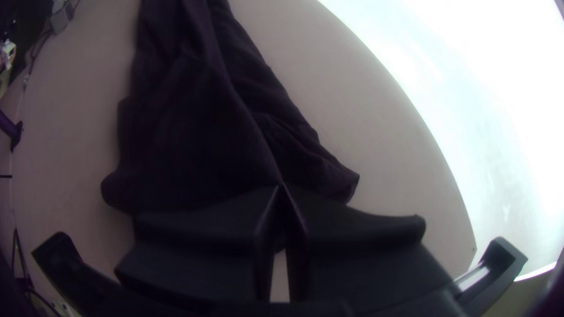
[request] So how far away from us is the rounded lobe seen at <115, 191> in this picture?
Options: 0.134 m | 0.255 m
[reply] 0.134 m
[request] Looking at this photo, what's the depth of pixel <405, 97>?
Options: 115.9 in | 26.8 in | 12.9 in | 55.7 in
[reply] 12.9 in
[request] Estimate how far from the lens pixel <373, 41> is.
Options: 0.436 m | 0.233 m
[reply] 0.436 m
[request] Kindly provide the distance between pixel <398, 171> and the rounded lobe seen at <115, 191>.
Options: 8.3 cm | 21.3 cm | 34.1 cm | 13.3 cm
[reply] 34.1 cm
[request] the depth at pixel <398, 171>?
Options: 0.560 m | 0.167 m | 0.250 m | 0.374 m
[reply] 0.250 m
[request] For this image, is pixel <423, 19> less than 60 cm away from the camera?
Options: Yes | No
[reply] Yes
